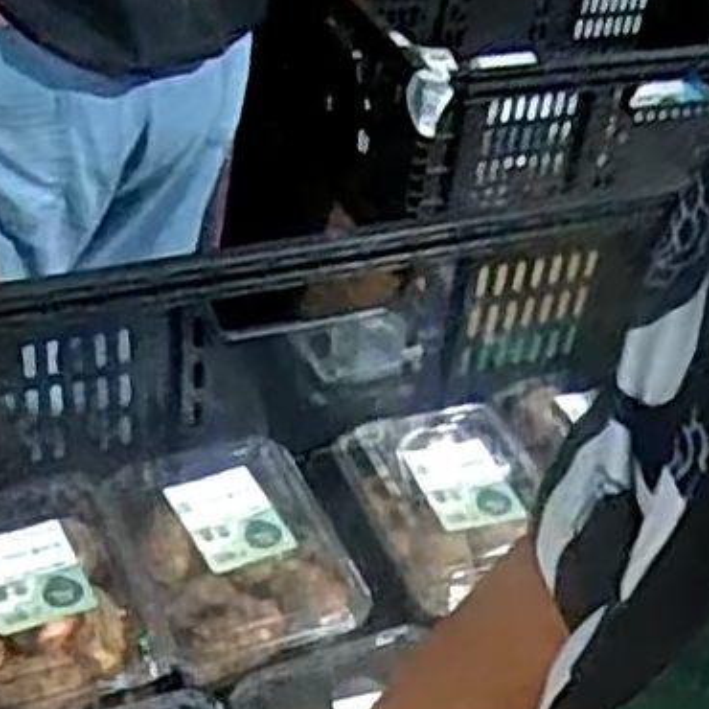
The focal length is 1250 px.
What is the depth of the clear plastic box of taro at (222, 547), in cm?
83.3
